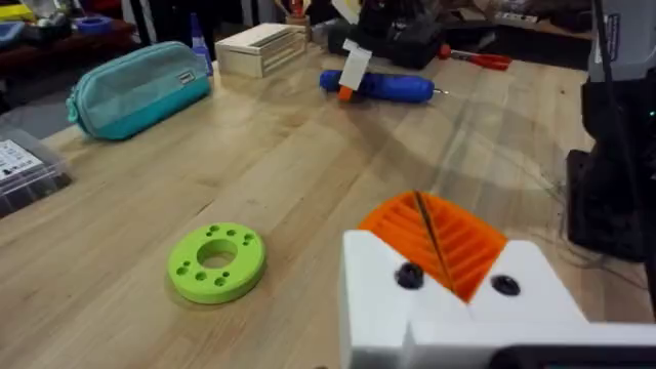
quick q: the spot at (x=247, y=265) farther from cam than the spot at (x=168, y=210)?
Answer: Nope.
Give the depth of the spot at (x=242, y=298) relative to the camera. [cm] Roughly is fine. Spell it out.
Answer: Thirty-four centimetres.
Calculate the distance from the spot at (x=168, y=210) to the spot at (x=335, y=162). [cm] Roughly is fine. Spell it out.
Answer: Twenty-two centimetres.
